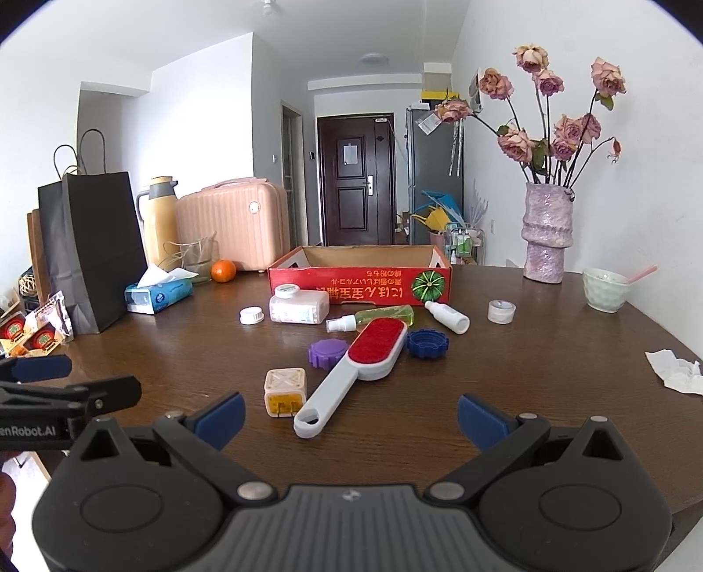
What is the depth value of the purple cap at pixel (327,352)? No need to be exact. 39 centimeters.
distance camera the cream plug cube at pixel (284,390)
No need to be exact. 30 centimeters.
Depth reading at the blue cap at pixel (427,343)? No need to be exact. 41 centimeters.
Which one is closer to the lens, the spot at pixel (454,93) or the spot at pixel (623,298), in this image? The spot at pixel (623,298).
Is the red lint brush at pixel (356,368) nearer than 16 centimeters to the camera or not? No.
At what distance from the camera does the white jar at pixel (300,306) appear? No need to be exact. 50 centimeters.
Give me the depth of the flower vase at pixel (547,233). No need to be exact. 65 centimeters.
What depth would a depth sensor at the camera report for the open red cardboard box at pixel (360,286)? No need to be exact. 57 centimeters.
